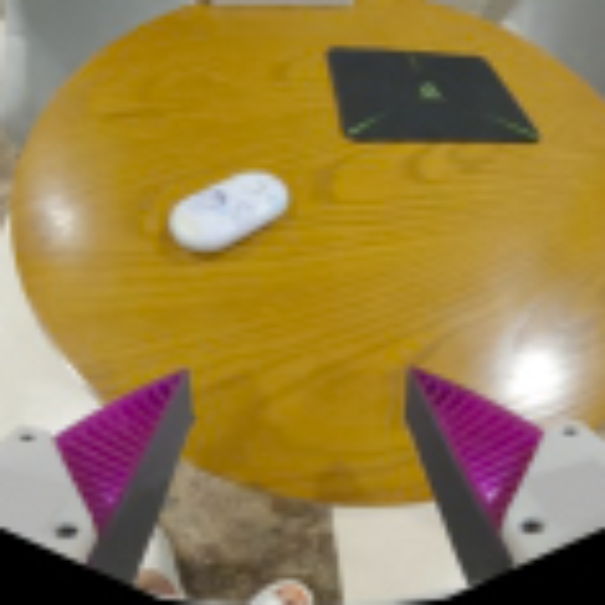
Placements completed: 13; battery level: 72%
### the depth at the round wooden table at pixel 397,279?
36.2 centimeters

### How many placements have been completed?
13 placements have been completed.

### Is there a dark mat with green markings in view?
Yes, there is.

### Tell me which of pixel 192,561 and pixel 243,156 sits nearer to the lens.
pixel 243,156

### If I drew a straight line from pixel 510,299 to the round wooden table at pixel 397,279, how long would it be?
10.1 centimeters

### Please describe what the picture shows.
A gripper with two magenta and grey fingers is positioned before a round wooden table, on which lie a white rounded object and a black mat with green markings.

